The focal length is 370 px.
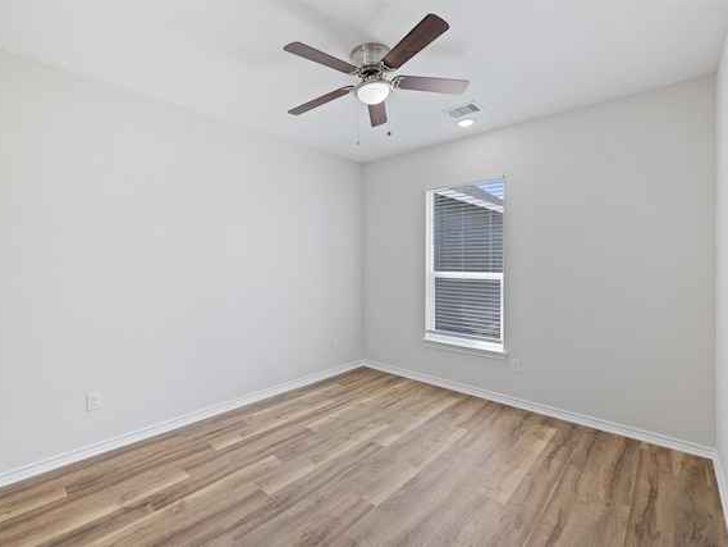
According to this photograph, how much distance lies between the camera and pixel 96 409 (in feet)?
8.30

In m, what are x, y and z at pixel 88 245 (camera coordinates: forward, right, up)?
(2.50, -1.91, 0.20)

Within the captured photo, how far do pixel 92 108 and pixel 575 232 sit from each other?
3.79m

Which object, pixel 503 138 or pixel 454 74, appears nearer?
pixel 454 74

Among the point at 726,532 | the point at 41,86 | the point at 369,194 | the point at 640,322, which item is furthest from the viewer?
the point at 369,194

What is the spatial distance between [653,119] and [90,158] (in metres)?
4.04

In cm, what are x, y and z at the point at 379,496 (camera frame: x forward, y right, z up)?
(216, 8, -129)

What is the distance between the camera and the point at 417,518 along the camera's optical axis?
78.4 inches

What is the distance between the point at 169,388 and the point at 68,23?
97.7 inches

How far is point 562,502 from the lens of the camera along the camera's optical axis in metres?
2.13

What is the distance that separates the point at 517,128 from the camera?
3.45m

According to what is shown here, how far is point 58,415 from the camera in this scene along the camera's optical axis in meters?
2.37

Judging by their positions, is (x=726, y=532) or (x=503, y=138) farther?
(x=503, y=138)

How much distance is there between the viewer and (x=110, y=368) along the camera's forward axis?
2.60m

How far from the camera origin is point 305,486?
223 cm

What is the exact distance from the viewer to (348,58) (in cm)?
233

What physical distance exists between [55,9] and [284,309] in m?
2.72

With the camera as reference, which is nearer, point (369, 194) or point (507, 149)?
point (507, 149)

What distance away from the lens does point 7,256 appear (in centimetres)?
217

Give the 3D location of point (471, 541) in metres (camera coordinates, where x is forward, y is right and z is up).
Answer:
(1.84, 0.52, -1.31)

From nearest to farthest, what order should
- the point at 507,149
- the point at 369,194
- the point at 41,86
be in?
the point at 41,86
the point at 507,149
the point at 369,194

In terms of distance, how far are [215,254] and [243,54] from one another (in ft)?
5.33

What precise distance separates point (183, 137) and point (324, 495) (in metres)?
2.83
